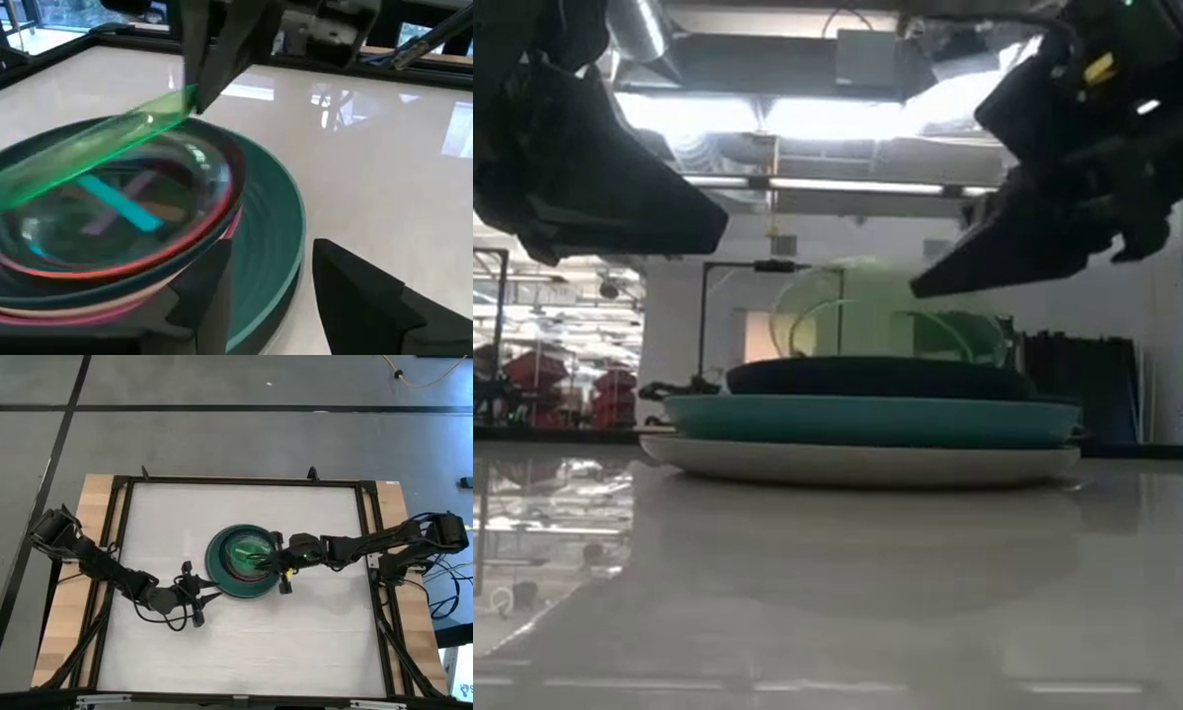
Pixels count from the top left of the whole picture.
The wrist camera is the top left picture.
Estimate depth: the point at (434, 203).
about 318 mm
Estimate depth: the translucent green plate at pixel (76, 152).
about 179 mm
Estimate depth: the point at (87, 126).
about 310 mm
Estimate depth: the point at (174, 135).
about 295 mm
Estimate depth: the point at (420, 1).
about 729 mm
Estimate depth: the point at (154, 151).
about 290 mm
